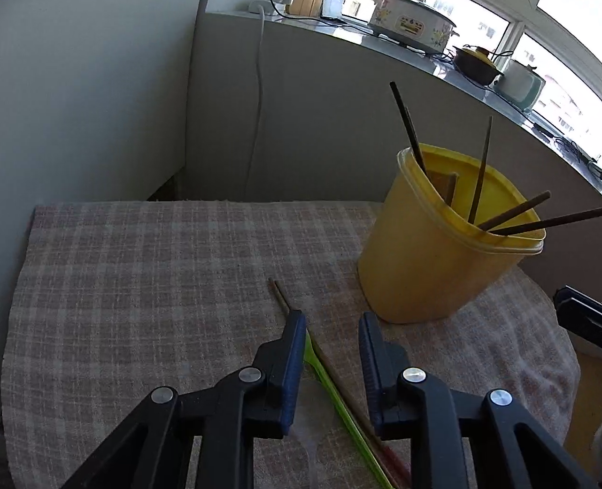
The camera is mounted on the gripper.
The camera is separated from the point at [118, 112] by 12.2 in.
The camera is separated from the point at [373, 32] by 27.4 in.
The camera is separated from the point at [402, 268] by 8.4 in.
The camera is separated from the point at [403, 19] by 23.0 in.
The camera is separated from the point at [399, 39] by 25.1 in.
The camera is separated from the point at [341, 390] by 8.2 in.
